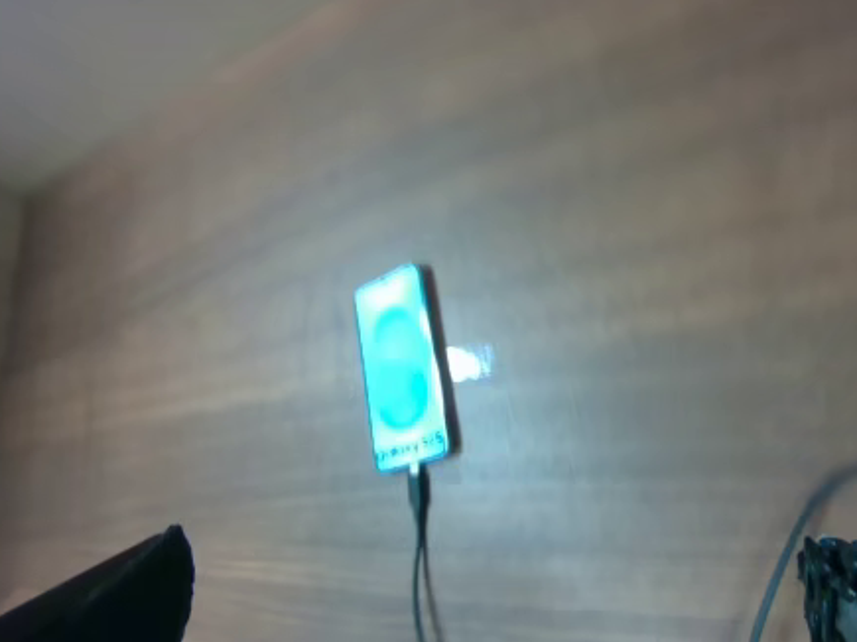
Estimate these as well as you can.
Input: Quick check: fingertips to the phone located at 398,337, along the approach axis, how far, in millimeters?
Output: 357 mm.
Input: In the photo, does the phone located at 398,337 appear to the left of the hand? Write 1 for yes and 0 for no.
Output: 1
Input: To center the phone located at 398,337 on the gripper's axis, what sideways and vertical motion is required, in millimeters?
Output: 77 mm left, then 128 mm down.
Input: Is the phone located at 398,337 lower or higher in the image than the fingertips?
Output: Higher.
